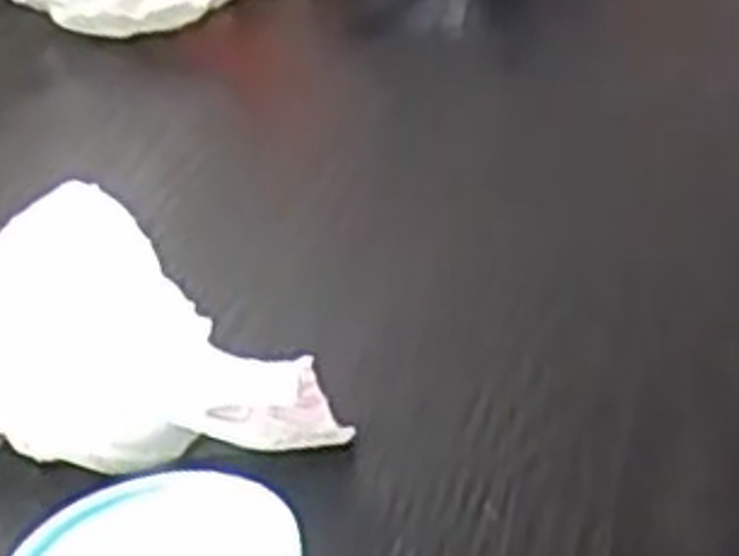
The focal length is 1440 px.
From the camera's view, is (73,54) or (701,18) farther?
(73,54)

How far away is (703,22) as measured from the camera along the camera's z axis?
72.1 cm

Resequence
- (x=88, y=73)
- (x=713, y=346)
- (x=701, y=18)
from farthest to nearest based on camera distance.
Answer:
1. (x=88, y=73)
2. (x=701, y=18)
3. (x=713, y=346)

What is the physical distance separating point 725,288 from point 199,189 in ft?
0.812

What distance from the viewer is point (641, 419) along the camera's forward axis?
447 mm

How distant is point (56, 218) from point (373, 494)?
146mm

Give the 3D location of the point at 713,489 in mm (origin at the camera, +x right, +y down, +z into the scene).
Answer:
(100, 61, 418)

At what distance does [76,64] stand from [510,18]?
0.244 metres

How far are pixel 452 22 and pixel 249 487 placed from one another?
42.3 centimetres

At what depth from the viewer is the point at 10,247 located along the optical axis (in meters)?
0.483

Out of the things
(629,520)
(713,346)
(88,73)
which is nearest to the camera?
(629,520)

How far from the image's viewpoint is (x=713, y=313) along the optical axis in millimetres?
499

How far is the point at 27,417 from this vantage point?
0.460 meters

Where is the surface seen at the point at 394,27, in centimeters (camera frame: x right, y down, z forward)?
(1.4, -14.1, 80.9)

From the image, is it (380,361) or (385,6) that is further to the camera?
(385,6)

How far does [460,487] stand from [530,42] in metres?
0.379

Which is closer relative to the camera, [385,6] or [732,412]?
[732,412]

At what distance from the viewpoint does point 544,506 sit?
42.1 cm

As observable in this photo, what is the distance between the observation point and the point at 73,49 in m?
0.819

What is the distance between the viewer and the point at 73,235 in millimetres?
493

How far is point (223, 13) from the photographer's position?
0.858 metres

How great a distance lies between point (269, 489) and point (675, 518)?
11.9 centimetres

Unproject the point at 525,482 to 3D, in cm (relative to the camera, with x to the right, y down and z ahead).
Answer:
(4.6, 6.1, 43.3)
